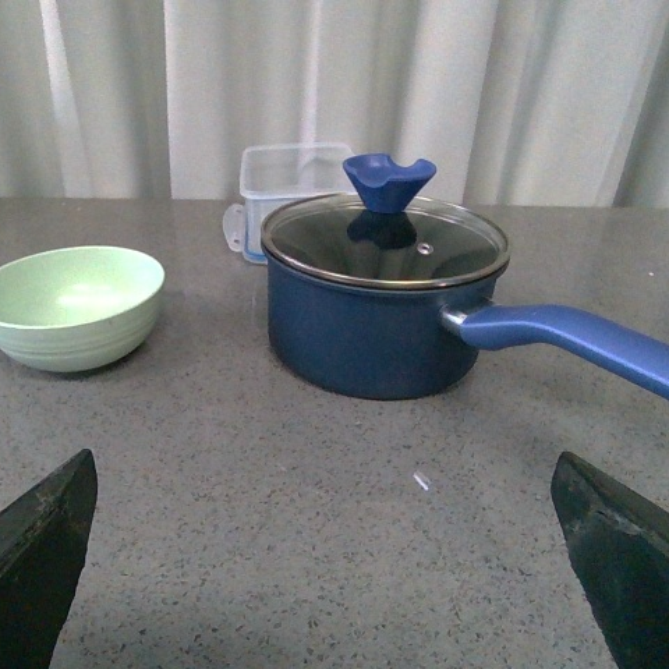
<question>Figure out whether the long blue handle at (581, 350) lies left or right of the hand.</question>
<answer>Going by the photo, right.</answer>
<question>Relative to the gripper, how far over to the left or right is the green bowl at (68, 308)?</question>
<answer>17.0 centimeters left to line up with the green bowl at (68, 308).</answer>
<question>From the camera, how far is the long blue handle at (581, 350)?</question>
<answer>About 25.9 centimeters.</answer>
